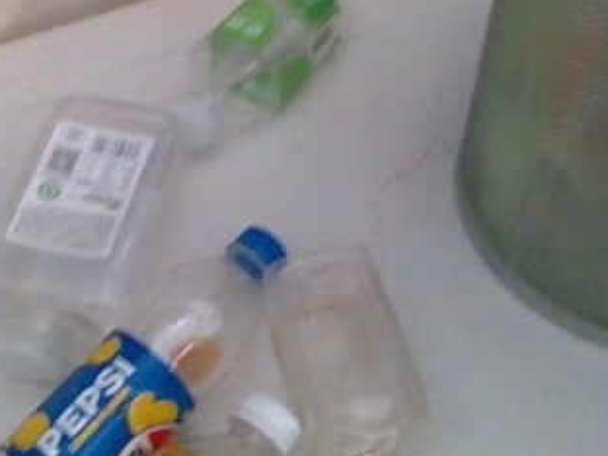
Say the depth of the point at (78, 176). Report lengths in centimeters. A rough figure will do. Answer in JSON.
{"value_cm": 42}
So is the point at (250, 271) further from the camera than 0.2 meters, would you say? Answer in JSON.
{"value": true}
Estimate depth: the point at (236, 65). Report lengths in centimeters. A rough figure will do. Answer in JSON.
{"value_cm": 49}
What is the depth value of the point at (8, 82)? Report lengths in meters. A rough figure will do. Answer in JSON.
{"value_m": 0.52}
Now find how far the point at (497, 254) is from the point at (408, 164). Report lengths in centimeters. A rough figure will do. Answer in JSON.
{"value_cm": 9}
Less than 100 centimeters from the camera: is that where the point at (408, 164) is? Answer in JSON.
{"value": true}
